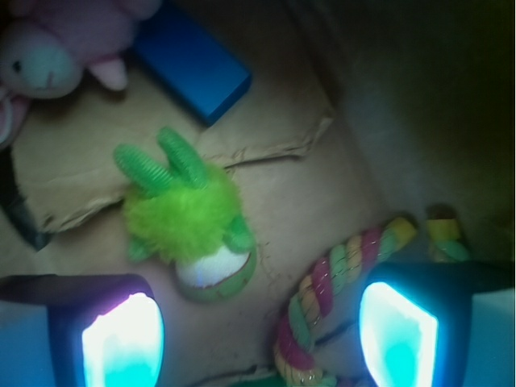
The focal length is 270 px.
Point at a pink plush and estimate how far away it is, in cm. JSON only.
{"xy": [56, 38], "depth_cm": 9.7}
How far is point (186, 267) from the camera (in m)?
0.107
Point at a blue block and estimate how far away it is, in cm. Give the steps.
Position in the image: (180, 52)
Endpoints: (166, 87), (213, 37)
Size in the image = sqrt((213 - 166)^2 + (87 - 37)^2) = 69 px
True size ≈ 3.3 cm
Distance = focal length * true size / size in the image = 270 * 3.3 / 69 = 12.9 cm
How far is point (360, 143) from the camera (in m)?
0.144
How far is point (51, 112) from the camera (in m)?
0.125
